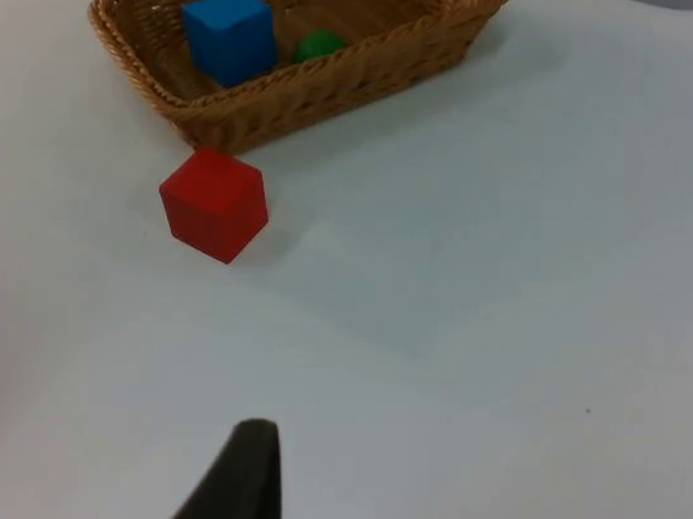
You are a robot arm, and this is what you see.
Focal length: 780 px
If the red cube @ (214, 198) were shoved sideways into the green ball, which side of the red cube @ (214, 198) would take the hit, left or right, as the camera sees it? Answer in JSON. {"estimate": "right"}
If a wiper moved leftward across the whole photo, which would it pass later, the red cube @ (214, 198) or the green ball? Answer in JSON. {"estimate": "the red cube"}
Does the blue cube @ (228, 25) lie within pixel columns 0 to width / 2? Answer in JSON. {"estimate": "yes"}
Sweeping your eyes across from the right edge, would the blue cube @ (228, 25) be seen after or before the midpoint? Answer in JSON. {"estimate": "after"}
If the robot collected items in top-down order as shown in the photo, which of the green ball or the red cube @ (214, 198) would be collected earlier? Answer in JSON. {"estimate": "the green ball"}
